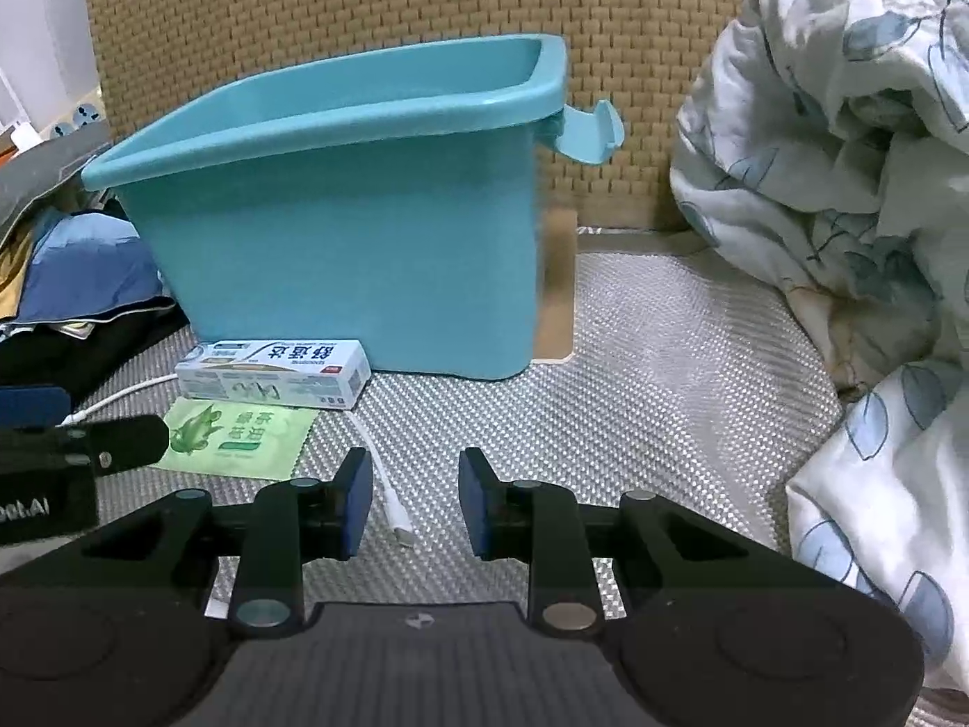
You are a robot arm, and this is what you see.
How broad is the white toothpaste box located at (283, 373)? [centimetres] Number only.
3.6
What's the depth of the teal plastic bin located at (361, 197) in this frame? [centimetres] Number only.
21.5
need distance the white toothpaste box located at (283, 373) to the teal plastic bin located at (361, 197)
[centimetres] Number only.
10.7
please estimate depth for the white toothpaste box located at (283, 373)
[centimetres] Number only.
27.1
